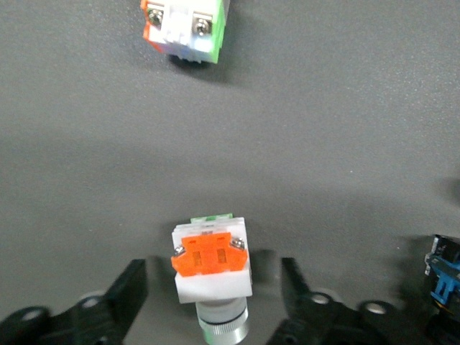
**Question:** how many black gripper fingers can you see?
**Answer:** there are two black gripper fingers.

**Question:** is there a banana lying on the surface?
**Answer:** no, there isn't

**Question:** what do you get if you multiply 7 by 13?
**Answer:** 7 times 13 is 91.

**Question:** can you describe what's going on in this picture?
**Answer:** a camera looks down at a plain grey surface with a few small electrical-looking parts on it. one white and orange part sits between two black gripper fingers at the bottom, another is cut off at the top edge, and a black and blue piece is at the right.

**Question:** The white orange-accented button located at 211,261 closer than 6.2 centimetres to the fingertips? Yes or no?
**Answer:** Yes.

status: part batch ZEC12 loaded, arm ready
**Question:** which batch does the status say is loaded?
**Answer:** the loaded batch is ZEC12.

